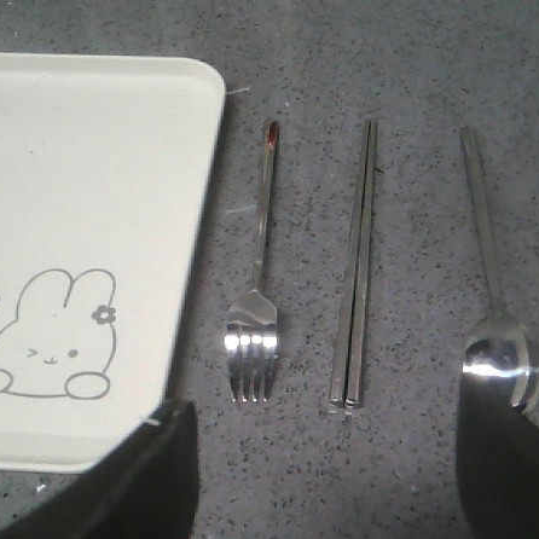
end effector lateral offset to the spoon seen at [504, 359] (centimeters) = 8.3 right
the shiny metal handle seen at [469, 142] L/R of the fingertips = right
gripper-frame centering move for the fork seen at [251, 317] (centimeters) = 3.7 left, 5.1 down
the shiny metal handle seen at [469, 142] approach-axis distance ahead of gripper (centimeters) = 26.8
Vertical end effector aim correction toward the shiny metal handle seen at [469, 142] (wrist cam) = up
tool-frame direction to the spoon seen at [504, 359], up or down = down
